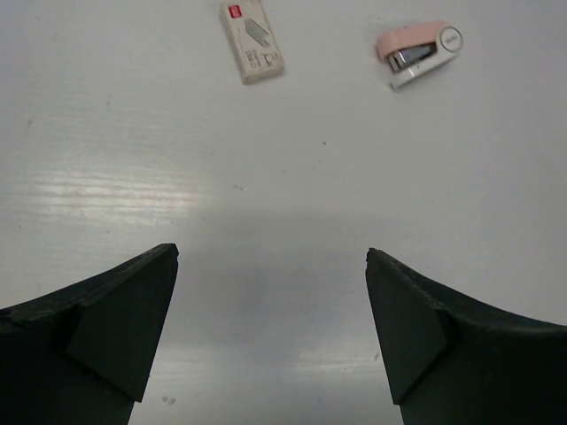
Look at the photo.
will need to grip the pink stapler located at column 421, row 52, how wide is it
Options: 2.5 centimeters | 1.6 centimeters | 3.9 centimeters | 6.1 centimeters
3.9 centimeters
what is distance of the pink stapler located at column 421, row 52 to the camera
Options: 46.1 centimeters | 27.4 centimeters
27.4 centimeters
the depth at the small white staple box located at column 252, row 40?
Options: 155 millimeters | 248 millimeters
248 millimeters
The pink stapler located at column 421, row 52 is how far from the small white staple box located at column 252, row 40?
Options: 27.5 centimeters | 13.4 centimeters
13.4 centimeters
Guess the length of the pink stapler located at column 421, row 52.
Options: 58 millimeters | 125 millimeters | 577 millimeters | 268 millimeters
58 millimeters
